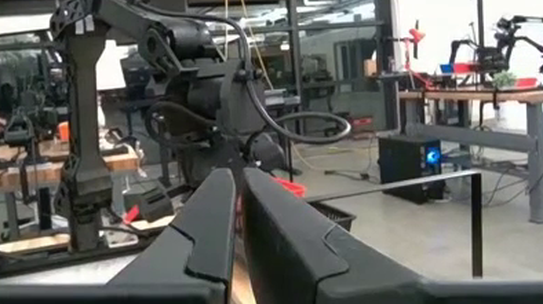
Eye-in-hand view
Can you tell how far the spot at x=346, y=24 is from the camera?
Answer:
approximately 546.6 cm
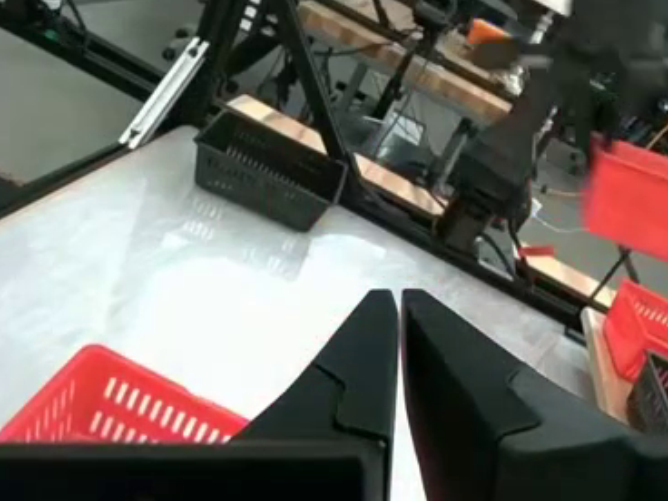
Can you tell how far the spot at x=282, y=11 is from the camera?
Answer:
approximately 64.2 cm
